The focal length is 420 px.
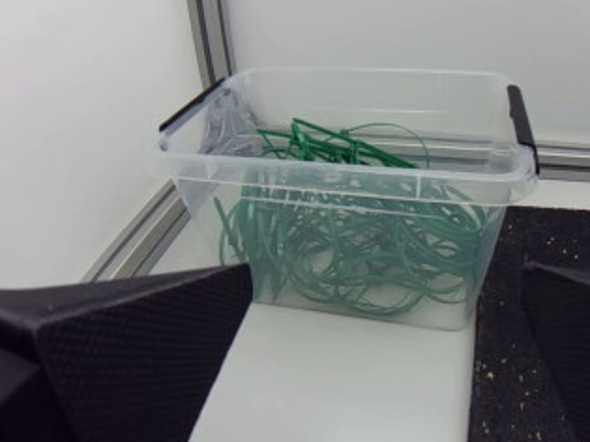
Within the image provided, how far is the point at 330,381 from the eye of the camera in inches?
13.09

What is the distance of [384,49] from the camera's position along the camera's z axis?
1.665ft

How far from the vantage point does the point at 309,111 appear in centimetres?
43.4

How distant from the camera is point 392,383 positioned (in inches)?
12.60

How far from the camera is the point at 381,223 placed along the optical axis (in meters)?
0.28

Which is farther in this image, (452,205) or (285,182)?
(285,182)

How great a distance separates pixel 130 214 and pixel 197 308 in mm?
441

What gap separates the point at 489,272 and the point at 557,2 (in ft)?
1.09

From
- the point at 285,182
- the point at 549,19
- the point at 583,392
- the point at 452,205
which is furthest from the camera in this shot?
the point at 549,19

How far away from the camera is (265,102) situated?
0.45 meters

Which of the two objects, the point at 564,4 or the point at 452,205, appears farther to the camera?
the point at 564,4

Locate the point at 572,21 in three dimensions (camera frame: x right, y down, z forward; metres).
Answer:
(0.327, -0.237, 0.389)

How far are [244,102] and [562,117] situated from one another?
16.13 inches

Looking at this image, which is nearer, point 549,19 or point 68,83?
point 68,83

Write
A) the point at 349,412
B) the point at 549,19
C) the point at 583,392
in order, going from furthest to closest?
the point at 549,19 > the point at 349,412 > the point at 583,392

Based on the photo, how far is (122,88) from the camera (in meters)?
0.45

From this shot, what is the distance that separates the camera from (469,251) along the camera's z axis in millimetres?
273

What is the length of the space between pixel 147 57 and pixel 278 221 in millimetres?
299

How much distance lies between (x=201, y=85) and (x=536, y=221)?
0.48m

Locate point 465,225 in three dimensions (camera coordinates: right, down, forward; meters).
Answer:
(0.108, 0.005, 0.257)

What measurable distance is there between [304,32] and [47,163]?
36.6 centimetres

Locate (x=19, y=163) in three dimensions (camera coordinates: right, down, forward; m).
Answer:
(-0.261, -0.041, 0.336)

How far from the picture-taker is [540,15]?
1.321ft
